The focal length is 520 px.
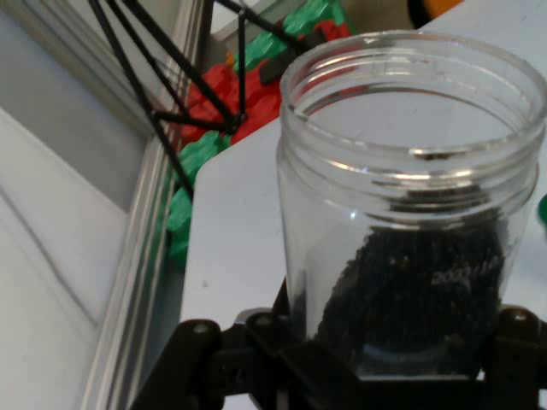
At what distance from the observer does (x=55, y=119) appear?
972 mm

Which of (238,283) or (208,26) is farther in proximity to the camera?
(208,26)

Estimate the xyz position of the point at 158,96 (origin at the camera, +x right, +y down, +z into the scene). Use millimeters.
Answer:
(-280, -265, 1265)

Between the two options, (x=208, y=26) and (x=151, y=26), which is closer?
(x=151, y=26)

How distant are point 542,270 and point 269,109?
0.668m

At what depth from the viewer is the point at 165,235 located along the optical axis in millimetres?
963

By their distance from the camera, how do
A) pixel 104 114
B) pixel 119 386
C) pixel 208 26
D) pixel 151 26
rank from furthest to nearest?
1. pixel 208 26
2. pixel 104 114
3. pixel 151 26
4. pixel 119 386

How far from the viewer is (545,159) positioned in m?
0.482

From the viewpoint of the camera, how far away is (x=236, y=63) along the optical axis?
1268mm

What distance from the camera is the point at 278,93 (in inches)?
41.09

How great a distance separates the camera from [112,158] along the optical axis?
3.481 ft

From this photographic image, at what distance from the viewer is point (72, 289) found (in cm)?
81.3

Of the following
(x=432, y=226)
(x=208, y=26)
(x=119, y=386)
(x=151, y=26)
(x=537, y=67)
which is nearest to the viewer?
(x=432, y=226)

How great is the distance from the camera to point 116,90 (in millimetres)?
1138

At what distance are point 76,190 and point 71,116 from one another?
178 mm

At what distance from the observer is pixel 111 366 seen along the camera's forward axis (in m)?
0.709

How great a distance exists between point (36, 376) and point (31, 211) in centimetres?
25.7

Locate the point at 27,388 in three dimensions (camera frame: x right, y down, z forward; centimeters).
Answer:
(-32.0, 23.9, 67.9)

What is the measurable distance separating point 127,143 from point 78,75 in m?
0.170

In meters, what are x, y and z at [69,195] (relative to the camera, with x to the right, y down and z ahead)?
(-0.354, -0.018, 0.904)

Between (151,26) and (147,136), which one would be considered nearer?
(151,26)

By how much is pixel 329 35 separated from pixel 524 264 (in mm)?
724

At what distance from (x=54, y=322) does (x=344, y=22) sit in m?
0.833
